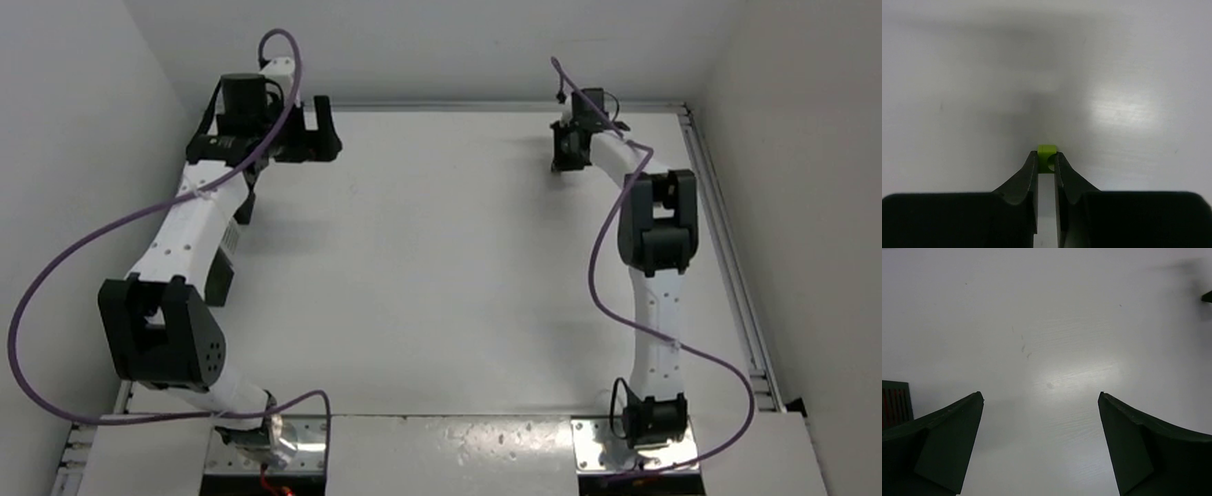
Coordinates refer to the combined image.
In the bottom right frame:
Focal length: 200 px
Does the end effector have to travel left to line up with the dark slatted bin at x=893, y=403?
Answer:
yep
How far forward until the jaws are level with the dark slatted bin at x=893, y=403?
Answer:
Still 6.8 cm.
